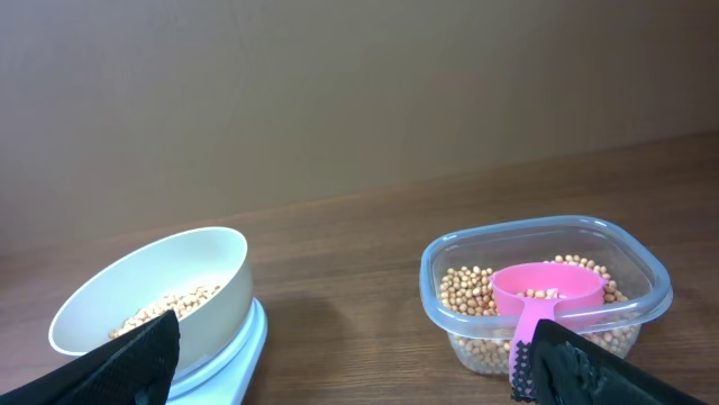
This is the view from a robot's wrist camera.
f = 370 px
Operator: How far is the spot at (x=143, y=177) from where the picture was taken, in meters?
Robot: I'd say 0.672 meters.
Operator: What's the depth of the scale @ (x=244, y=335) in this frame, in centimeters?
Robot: Depth: 32.8 centimeters.
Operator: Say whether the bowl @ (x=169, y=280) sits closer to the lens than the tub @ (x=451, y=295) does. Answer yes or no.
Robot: No.
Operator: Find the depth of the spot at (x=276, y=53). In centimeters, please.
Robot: Its depth is about 55.3 centimeters.
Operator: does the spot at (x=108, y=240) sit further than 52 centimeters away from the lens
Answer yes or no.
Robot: Yes.
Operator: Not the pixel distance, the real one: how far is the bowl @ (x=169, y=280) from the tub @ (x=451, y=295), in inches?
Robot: I get 11.6 inches.
